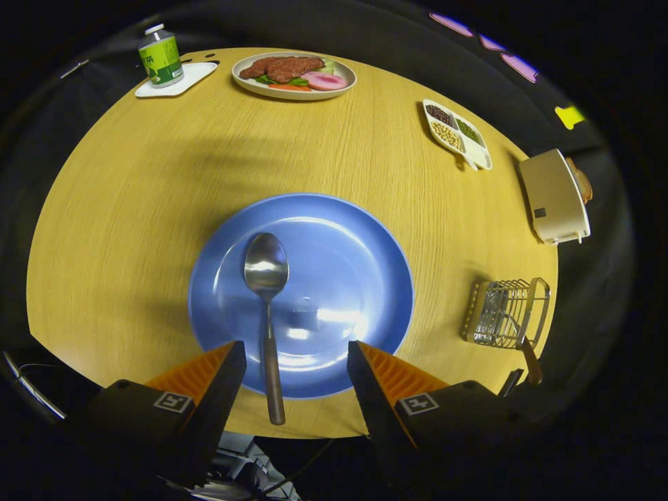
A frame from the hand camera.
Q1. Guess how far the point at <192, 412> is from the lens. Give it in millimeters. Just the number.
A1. 52

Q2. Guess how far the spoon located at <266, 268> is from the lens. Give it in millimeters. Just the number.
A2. 196

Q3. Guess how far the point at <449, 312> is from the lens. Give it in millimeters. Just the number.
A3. 263

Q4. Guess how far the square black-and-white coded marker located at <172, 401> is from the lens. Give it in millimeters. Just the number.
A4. 52

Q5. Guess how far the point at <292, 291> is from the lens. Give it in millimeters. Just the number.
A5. 204

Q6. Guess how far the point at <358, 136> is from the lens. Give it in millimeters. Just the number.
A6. 280

